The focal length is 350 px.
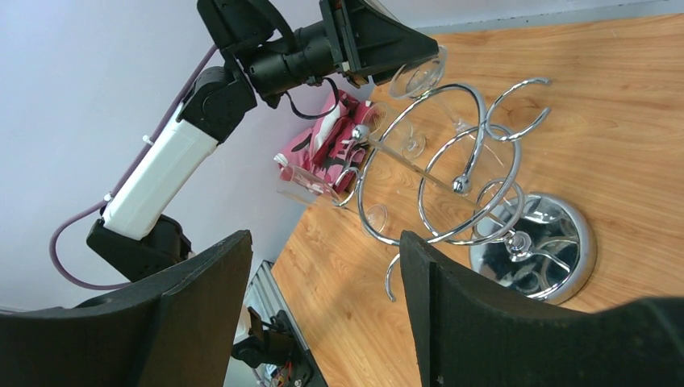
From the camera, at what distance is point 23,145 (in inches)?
26.47

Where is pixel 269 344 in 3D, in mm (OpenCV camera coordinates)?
(-134, 297, 670)

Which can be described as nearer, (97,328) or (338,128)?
(97,328)

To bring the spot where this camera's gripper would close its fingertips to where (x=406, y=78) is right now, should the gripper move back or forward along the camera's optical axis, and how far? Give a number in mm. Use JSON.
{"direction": "forward", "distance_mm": 213}

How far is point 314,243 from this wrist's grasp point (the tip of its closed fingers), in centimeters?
68.4

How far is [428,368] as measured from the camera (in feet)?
0.330

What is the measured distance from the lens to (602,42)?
1.523 feet

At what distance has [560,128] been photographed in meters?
0.463

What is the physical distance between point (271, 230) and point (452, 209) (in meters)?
0.561

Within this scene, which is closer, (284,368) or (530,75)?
(530,75)

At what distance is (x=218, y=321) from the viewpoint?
10.7cm

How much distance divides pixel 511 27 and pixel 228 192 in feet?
2.319

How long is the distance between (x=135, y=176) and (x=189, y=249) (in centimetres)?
17.4

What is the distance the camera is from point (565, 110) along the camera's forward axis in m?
0.466

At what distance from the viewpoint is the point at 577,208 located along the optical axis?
0.407 metres

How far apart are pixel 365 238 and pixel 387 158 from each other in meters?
0.175

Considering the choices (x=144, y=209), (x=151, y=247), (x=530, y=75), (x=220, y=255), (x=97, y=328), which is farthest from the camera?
(x=530, y=75)

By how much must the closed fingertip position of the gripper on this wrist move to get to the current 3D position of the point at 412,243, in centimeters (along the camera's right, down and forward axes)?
(3.2, -0.1, -2.6)

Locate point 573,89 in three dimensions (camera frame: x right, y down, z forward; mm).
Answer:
(321, -139, 468)

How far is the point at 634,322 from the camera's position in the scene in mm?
35

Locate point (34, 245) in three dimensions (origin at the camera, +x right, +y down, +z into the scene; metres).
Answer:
(-0.654, 0.116, 0.737)

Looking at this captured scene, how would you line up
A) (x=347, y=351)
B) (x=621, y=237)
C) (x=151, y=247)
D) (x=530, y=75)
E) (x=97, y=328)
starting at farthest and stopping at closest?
1. (x=347, y=351)
2. (x=530, y=75)
3. (x=151, y=247)
4. (x=621, y=237)
5. (x=97, y=328)

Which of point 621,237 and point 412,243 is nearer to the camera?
point 412,243

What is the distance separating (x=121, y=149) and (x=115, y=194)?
0.359 metres

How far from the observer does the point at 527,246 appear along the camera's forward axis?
1.364 feet

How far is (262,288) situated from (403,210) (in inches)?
19.34

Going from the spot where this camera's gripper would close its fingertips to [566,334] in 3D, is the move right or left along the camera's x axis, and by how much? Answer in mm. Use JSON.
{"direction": "right", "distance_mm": 35}
